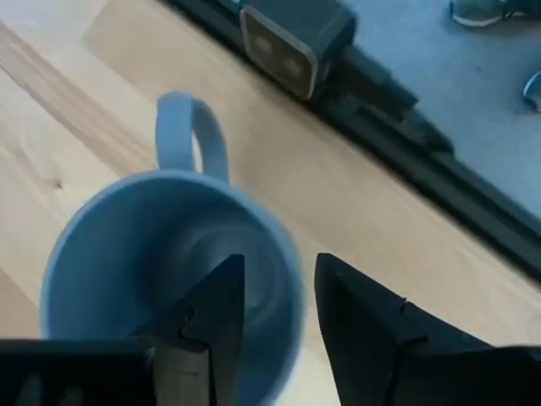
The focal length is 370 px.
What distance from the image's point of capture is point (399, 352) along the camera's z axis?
60 millimetres

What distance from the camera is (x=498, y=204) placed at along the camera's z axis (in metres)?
0.183

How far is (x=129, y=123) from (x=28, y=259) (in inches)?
4.15

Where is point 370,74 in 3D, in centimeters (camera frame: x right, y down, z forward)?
(4.2, -5.4, 15.7)

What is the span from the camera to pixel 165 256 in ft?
0.565

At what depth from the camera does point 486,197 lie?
185mm

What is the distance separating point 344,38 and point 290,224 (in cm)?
9.4

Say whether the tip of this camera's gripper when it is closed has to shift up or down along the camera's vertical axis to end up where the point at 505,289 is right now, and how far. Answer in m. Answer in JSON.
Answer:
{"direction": "down", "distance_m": 0.022}

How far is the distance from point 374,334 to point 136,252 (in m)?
0.114

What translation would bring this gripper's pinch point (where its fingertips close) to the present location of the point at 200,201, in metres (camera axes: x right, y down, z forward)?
(-0.033, -0.021, 0.039)

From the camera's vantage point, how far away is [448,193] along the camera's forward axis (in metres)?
0.188

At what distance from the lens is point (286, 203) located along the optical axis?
200 millimetres

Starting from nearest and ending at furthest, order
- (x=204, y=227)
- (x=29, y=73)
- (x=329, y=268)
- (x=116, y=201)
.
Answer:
(x=329, y=268) < (x=116, y=201) < (x=204, y=227) < (x=29, y=73)

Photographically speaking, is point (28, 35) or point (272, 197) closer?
point (272, 197)

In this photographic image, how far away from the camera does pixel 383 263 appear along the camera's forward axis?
0.191m

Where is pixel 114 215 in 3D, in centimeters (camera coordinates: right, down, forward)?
(-5.6, 0.5, 12.7)

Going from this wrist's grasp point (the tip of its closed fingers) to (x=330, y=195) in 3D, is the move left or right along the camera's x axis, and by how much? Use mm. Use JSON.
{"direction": "right", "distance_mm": 28}

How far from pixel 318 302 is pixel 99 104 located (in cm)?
18.9

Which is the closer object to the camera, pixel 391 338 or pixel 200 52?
pixel 391 338

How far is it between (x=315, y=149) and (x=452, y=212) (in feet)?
0.253

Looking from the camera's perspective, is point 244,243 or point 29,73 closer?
point 244,243

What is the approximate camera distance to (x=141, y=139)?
213mm

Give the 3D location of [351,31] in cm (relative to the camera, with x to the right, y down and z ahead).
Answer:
(3.2, -7.0, 15.0)

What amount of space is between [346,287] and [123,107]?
188 millimetres

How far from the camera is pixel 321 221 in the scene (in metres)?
0.197

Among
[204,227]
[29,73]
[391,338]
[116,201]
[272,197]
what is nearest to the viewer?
[391,338]

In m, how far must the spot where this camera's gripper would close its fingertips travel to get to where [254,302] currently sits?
0.084
